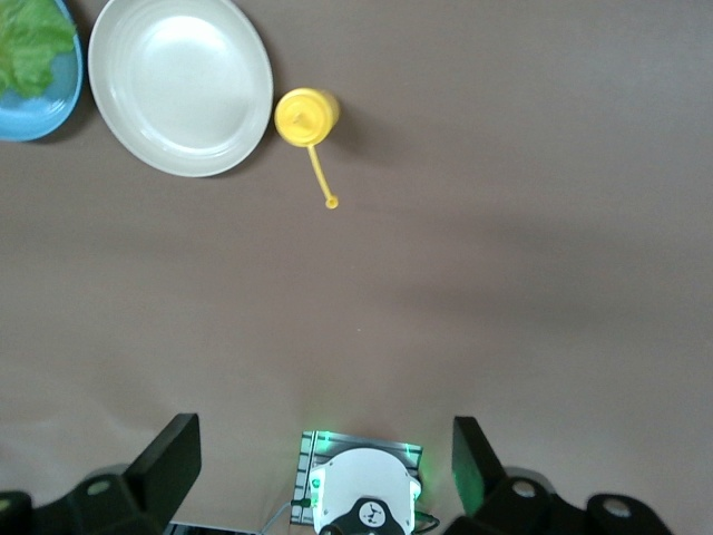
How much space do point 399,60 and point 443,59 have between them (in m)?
0.049

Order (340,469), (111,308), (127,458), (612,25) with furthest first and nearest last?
(127,458)
(340,469)
(111,308)
(612,25)

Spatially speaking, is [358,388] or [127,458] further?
[127,458]

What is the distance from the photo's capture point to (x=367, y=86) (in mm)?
484

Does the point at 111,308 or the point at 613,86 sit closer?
the point at 613,86

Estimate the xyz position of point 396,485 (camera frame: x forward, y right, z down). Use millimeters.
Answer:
(658, 57, 332)

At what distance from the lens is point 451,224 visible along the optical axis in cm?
54.6

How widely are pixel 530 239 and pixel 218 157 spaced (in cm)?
39.9

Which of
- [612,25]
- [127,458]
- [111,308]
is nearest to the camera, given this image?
[612,25]

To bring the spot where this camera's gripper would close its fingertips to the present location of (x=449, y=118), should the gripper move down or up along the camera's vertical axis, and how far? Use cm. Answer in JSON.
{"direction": "up", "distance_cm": 23.3}

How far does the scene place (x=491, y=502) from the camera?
0.334ft

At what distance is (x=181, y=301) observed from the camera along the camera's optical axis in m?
0.603

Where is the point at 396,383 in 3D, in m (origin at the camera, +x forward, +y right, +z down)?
(0.649, 0.055, 0.172)

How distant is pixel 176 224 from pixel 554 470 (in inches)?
27.63

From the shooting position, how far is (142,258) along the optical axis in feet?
1.898

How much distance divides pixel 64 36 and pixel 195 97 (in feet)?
0.454

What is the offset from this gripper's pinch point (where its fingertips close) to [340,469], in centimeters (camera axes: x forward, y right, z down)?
(50.1, -1.8, 25.1)

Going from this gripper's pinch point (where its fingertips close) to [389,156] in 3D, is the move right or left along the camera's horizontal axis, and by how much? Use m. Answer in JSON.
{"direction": "right", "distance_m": 0.047}

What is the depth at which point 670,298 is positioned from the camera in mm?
578

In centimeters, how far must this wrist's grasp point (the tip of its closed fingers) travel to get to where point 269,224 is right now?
42.1

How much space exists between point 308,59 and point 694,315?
0.608 metres

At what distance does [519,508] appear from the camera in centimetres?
9.8

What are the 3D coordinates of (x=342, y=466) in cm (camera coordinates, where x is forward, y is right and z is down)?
(66.7, -2.6, 30.6)

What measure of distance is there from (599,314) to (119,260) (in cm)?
66.1

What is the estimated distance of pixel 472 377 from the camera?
0.639m

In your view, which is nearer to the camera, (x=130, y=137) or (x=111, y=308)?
(x=130, y=137)

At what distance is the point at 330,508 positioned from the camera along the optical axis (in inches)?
24.48
